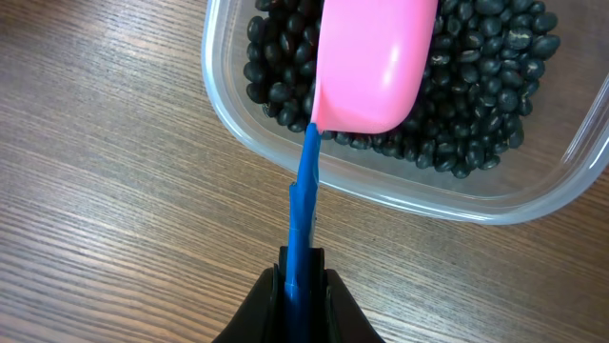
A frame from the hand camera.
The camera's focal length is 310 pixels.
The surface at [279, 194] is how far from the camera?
Roughly 20.3 cm from the viewpoint.

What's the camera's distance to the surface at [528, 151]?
Estimated at 18.6 cm.

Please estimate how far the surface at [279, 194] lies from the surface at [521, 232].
16.0 cm or so.

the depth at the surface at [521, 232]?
Somewhere near 19.9 cm.

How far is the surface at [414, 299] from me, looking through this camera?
Approximately 21.5 cm.

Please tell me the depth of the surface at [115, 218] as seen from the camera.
I'd say 21.5 cm.

